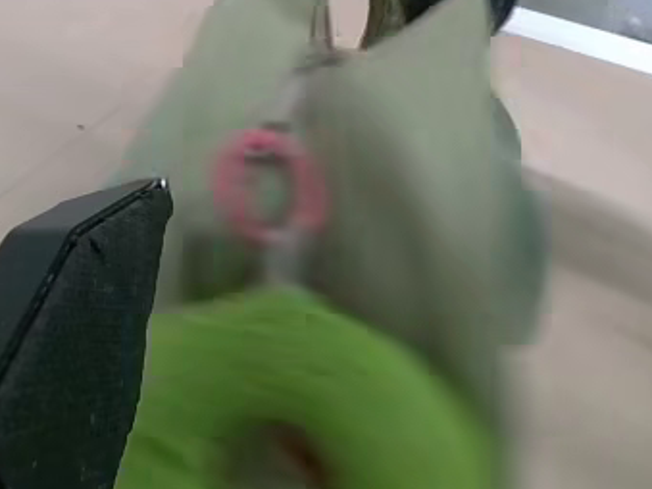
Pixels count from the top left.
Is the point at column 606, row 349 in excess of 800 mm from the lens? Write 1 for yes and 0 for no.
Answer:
0
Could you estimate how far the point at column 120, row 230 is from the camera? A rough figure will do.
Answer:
89 mm.
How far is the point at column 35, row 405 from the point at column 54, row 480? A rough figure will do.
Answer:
8 mm.
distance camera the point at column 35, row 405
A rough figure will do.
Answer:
67 mm.
